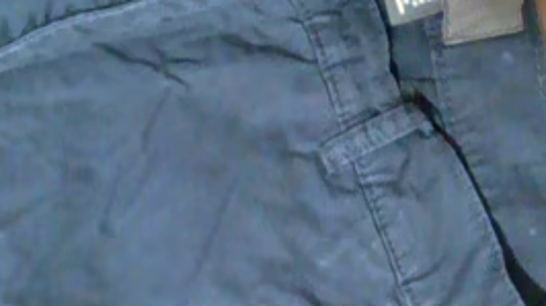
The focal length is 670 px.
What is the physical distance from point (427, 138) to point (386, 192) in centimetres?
2.6

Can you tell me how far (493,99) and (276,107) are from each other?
85mm

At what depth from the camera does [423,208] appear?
0.26 metres

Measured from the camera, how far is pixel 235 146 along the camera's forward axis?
27.9cm

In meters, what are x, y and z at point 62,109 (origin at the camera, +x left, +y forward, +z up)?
(0.093, 0.292, 0.019)

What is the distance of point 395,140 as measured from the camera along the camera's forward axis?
266 mm

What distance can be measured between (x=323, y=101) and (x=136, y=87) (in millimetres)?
80

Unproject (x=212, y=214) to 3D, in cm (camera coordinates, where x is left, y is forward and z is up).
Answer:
(2.6, 27.9, -2.6)

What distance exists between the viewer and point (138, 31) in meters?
0.29

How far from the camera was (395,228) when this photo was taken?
265 mm

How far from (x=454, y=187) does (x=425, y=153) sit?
1.7cm

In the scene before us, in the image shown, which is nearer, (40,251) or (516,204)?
(516,204)

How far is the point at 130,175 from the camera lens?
0.29m

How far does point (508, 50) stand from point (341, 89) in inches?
2.52

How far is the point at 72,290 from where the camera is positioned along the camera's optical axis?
28.6cm

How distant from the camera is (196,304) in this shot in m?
0.28

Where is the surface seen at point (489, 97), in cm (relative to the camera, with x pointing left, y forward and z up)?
(-8.3, 26.2, 2.1)

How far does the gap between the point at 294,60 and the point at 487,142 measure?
3.25 inches

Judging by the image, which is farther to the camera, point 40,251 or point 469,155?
point 40,251

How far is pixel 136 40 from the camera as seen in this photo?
0.29m
